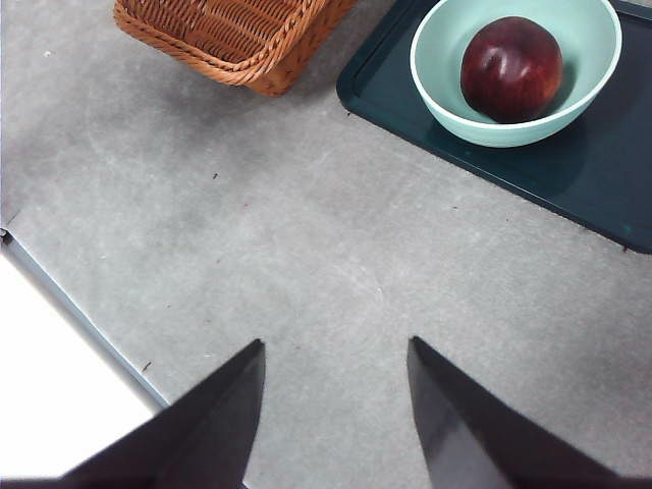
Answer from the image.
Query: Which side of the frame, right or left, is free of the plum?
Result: Left
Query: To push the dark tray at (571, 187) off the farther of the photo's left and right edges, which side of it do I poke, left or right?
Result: Right
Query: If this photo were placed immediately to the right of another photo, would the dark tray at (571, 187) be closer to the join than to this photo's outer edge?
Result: No
